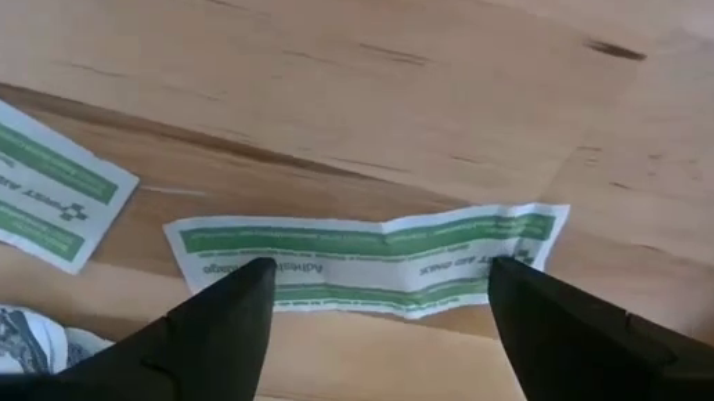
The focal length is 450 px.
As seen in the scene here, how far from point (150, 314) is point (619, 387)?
9.5 cm

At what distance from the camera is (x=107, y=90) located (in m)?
0.069

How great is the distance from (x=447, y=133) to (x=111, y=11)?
0.054 meters

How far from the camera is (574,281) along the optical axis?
10.3cm

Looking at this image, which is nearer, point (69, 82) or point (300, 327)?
point (69, 82)

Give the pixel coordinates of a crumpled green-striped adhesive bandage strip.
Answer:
[365, 259]

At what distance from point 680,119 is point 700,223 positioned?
2.8 centimetres

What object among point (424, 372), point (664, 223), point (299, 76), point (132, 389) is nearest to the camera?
point (132, 389)

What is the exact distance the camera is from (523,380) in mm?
91

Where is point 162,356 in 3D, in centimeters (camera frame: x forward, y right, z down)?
(6.1, -2.7, 2.1)

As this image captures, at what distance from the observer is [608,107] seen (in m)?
0.075

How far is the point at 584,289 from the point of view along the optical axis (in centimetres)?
10.5

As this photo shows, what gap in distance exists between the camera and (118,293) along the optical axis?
100mm

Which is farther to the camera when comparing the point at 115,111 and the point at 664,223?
the point at 664,223

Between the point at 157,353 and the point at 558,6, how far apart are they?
0.075 m

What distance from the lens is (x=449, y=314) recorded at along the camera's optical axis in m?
0.111

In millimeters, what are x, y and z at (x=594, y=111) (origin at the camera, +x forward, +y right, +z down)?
(75, 39, -15)

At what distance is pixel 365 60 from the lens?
0.223ft
